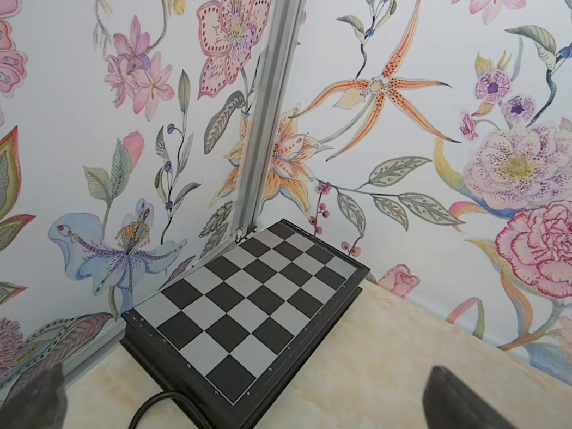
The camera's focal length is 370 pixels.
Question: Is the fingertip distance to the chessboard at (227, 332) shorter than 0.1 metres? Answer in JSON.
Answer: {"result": false}

